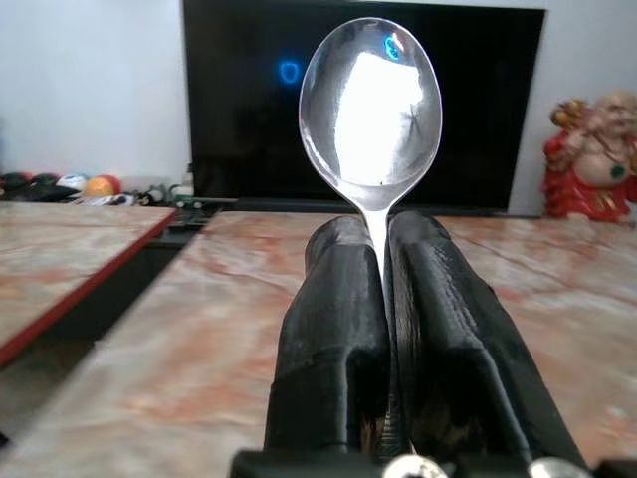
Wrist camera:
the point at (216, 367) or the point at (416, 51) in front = the point at (416, 51)
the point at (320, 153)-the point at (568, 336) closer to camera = the point at (320, 153)
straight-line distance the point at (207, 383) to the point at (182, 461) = 7.9 centimeters
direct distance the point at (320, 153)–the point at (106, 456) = 27.9 centimeters
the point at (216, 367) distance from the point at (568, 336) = 37.3 centimeters
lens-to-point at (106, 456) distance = 27.2 centimeters
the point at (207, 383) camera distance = 34.4 centimeters
